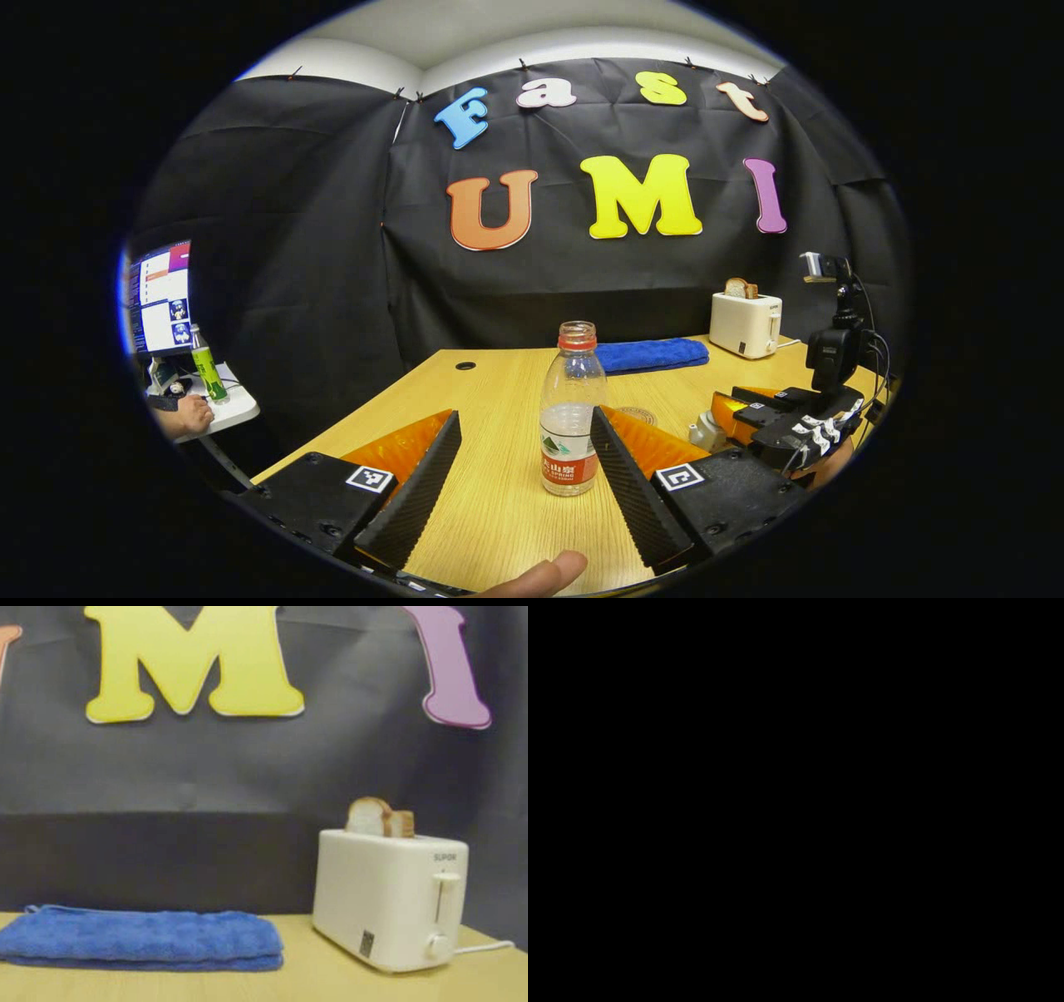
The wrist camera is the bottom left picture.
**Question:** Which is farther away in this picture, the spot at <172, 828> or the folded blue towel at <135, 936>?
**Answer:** the spot at <172, 828>

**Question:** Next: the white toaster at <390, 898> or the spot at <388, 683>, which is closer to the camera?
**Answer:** the white toaster at <390, 898>

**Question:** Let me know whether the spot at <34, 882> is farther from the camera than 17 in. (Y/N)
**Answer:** Y

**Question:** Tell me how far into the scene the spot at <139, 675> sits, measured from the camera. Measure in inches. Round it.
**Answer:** around 26 in

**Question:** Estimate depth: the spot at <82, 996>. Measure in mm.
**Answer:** around 300 mm

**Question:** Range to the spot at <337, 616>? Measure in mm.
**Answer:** around 673 mm

